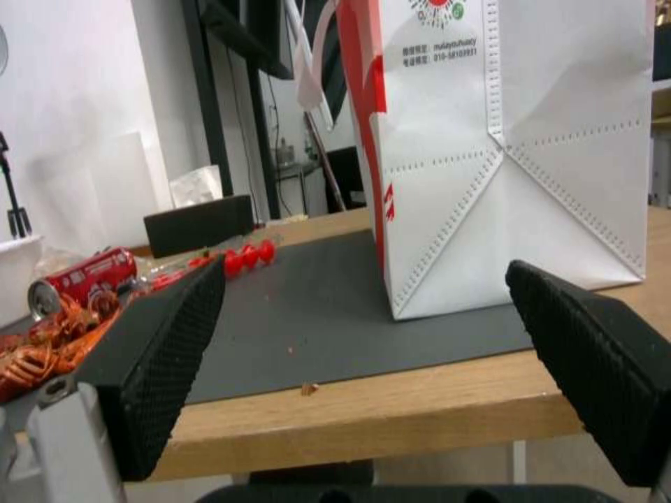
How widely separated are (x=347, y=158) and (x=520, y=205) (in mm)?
2615

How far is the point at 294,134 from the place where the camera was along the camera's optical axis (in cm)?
284.8

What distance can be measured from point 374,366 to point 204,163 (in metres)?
0.994

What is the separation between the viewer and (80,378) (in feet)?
0.227

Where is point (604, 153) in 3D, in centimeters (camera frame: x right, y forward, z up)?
(19.9, 24.8, 5.6)

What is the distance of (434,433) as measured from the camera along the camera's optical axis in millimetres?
196

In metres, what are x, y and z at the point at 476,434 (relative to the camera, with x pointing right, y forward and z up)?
(0.080, 0.193, -0.078)

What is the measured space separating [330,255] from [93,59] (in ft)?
2.506

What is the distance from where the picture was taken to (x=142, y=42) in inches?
32.96

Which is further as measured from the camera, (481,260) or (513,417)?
(481,260)

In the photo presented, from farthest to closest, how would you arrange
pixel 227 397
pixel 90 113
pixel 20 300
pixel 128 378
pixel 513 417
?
pixel 90 113, pixel 20 300, pixel 227 397, pixel 513 417, pixel 128 378

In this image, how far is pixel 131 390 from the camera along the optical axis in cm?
6.9

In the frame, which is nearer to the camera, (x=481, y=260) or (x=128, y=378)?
(x=128, y=378)

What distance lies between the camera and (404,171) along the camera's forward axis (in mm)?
265

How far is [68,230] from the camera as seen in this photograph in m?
0.926

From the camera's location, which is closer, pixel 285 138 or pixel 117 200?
pixel 117 200

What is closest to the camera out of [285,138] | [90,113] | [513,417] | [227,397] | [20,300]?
[513,417]

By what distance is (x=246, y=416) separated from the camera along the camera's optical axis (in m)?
0.227

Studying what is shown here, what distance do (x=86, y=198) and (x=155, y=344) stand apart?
104.6 centimetres

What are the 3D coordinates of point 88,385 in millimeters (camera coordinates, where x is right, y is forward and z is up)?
(-50, 68, -20)

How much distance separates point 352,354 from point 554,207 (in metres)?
0.179

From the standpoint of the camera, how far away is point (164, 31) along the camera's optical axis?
0.925m

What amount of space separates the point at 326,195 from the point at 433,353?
8.886 feet
